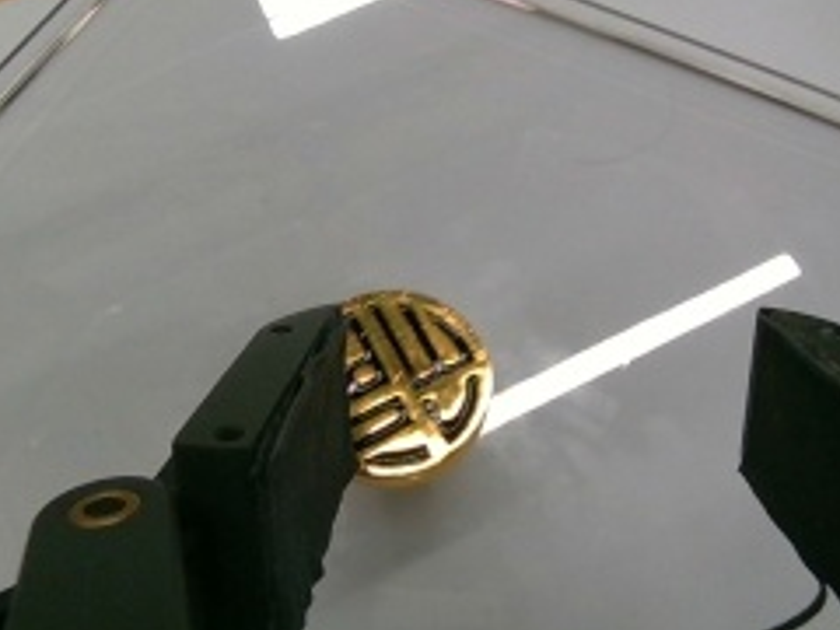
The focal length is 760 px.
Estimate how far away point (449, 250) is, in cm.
17.7
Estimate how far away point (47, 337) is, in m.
0.163
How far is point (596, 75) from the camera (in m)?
0.201
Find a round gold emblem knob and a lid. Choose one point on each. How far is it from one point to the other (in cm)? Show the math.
Round gold emblem knob: pixel (418, 386), depth ~ 13.9 cm
Lid: pixel (582, 166), depth ~ 18.9 cm
Gap across the image ~ 6.2 cm
Depth gap = 18.9 - 13.9 = 5.0 cm
Distance = sqrt(gap across the image**2 + depth gap**2) = sqrt(6.2**2 + 5.0**2) = 8.0 cm
